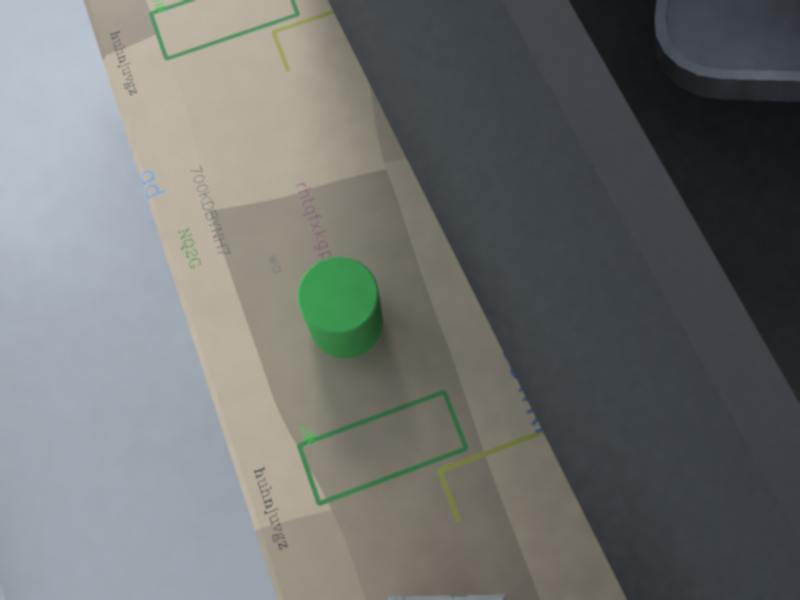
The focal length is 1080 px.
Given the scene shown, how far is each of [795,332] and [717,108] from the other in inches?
3.19

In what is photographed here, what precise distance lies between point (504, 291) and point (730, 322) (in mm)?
132

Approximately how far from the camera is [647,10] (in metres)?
0.38

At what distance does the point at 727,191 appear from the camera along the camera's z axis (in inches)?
14.20

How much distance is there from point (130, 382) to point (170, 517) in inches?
5.63

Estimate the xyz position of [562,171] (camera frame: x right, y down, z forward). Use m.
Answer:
(0.030, -0.024, 0.203)

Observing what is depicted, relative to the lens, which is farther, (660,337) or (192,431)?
(192,431)

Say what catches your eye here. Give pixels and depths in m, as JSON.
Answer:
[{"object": "cylinder", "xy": [341, 306], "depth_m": 0.322}]

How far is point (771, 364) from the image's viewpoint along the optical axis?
0.572 ft

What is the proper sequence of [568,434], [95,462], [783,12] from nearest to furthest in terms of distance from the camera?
[568,434], [783,12], [95,462]

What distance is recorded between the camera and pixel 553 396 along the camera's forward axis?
30.2 cm

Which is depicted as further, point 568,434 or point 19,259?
point 19,259

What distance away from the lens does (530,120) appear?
0.21m

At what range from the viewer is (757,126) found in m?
0.37

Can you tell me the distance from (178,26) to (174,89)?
0.03 m

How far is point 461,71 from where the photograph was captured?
24.5 centimetres

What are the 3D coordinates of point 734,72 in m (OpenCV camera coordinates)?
(0.097, -0.066, 0.315)

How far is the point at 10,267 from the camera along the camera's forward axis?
3.719ft
